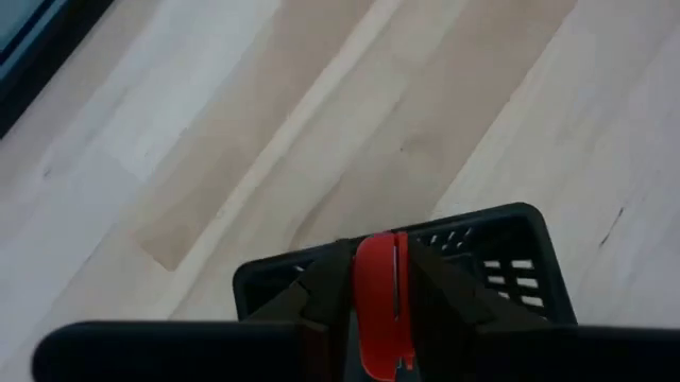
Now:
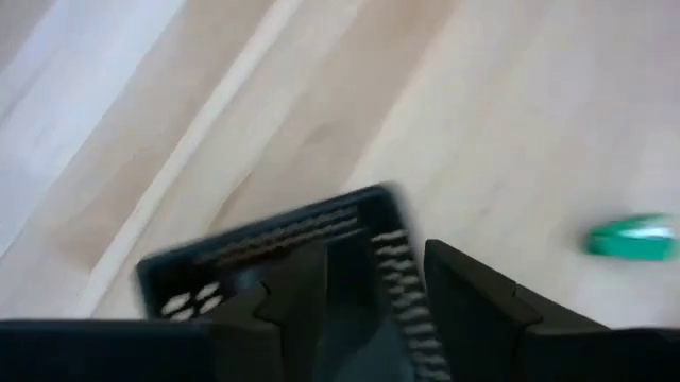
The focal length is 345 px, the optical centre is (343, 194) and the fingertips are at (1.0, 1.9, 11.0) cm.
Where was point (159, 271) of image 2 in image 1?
[257, 275]
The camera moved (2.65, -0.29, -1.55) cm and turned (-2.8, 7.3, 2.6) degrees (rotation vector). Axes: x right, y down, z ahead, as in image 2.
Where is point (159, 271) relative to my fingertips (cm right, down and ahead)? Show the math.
Same point in image 1: (257, 275)
Lens distortion: small
Without the rotation = (257, 275) rotated by (2.8, -7.3, -2.6) degrees = (213, 265)
Disparity in x = 213 - 159 = 54 px
Pixels from centre = 213 - 343 = -130 px
Depth = (focal length × move right - pixels from centre × move ahead) / disparity = (345 × 2.65 - (-130) × (-1.55)) / 54 = (914.25 - 201.5) / 54 = 712.75 / 54 = 13.2 cm
Right of the camera = (x - centre x) × depth / focal length = (159 - 343) × 13.2 / 345 = -7.0 cm
Down from the camera = (y - centre y) × depth / focal length = (271 - 194) × 13.2 / 345 = 2.9 cm
From the fingertips = (right, down, depth) - fingertips = (-7.0, 2.9, 13.2) - (1.0, 1.9, 11.0) = (-8.0, 1.0, 2.2) cm
Would closing now pinch that exact spot? no
